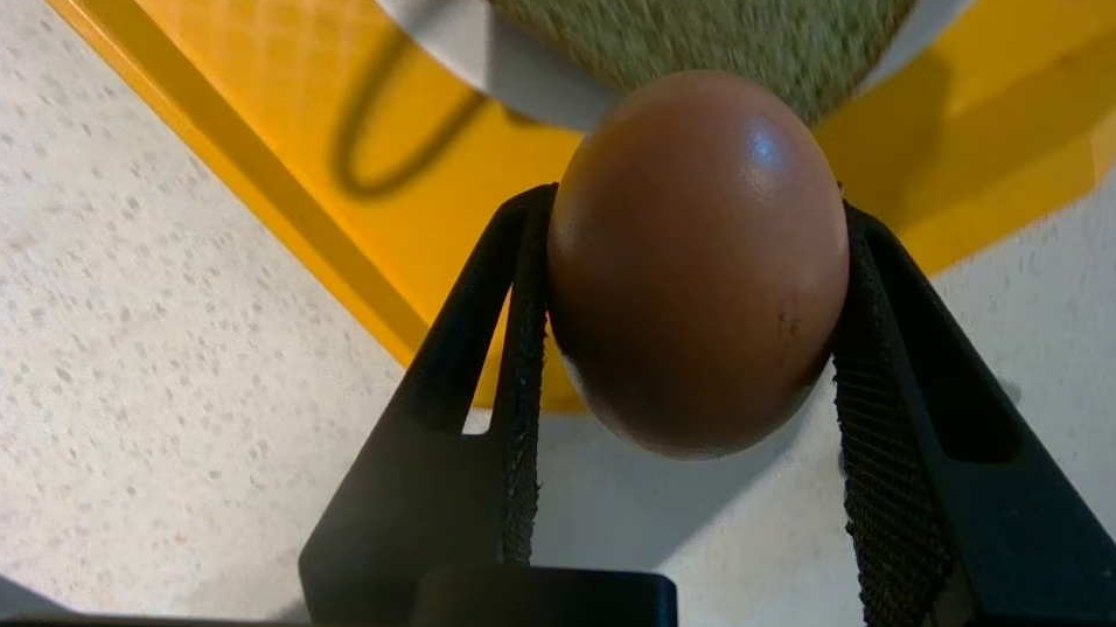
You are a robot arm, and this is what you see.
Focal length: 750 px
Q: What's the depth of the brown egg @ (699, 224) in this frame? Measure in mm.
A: approx. 88 mm
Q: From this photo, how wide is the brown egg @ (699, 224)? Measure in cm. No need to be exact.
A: approx. 4 cm
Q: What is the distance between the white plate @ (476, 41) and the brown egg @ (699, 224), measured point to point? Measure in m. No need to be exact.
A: approx. 0.13 m
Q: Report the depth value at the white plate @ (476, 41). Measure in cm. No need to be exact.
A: approx. 20 cm
